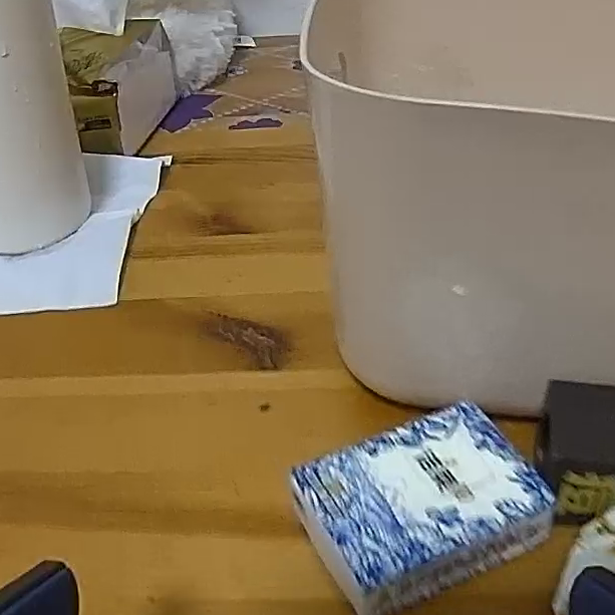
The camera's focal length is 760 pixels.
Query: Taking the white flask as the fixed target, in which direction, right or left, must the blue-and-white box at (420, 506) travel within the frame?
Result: left
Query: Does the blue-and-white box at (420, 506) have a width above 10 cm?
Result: Nope
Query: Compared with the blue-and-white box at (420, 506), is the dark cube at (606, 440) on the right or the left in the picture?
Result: right
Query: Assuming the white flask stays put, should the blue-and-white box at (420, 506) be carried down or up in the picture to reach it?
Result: up
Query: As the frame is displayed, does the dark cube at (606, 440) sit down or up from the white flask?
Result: down
